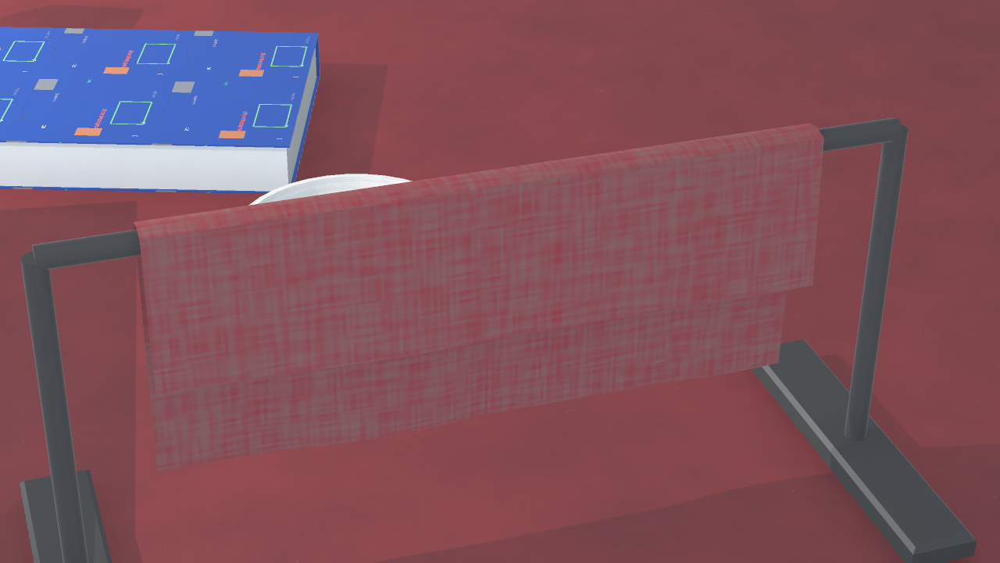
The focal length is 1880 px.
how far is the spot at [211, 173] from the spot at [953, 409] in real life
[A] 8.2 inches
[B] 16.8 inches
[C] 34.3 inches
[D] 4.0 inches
B
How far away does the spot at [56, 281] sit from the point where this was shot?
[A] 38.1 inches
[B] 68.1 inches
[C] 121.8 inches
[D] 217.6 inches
A
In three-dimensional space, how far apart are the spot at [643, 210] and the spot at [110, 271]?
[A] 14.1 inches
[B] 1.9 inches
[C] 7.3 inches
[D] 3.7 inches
A
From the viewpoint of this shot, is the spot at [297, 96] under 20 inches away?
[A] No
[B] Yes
A
